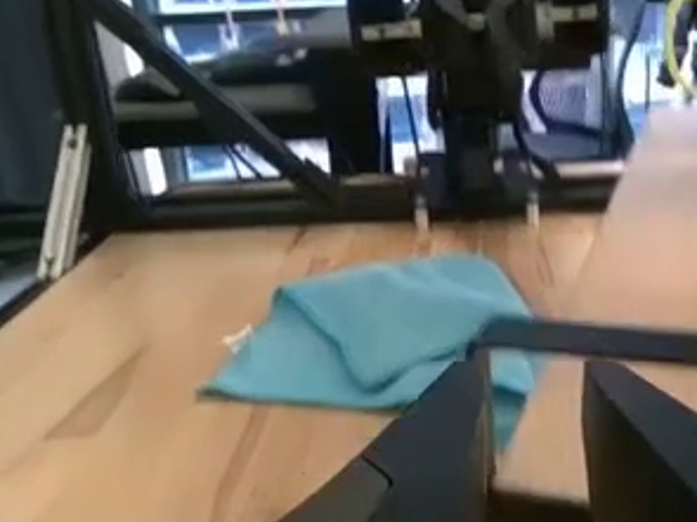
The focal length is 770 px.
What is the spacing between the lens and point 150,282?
2.218ft

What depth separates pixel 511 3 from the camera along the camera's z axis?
20.45 inches

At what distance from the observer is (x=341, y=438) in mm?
432

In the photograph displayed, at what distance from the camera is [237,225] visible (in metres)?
0.795

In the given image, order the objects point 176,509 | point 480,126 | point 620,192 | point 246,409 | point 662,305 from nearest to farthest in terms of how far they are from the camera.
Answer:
point 662,305 < point 620,192 < point 176,509 < point 246,409 < point 480,126

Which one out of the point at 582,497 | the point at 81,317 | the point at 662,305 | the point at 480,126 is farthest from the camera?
the point at 480,126

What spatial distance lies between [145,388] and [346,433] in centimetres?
14.6

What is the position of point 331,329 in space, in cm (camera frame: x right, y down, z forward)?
(-0.9, 4.5, 51.6)

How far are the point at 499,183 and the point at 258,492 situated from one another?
448 millimetres

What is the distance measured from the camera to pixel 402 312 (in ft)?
1.647

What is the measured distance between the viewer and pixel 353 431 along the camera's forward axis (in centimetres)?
43.8

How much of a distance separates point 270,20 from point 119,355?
3.414m

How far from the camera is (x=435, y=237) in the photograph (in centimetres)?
71.6

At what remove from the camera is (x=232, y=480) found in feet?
1.352

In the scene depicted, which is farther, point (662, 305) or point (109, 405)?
point (109, 405)

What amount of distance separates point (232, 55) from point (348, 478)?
1348 mm

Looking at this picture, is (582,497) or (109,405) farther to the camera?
(109,405)

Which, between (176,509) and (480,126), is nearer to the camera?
(176,509)

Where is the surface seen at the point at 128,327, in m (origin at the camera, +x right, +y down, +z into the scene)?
(-0.159, 0.049, 0.599)

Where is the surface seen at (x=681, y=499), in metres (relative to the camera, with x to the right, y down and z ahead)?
(0.030, 0.021, 0.065)

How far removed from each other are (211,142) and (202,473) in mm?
738

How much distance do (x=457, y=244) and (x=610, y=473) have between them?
611mm

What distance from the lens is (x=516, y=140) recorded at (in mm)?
752
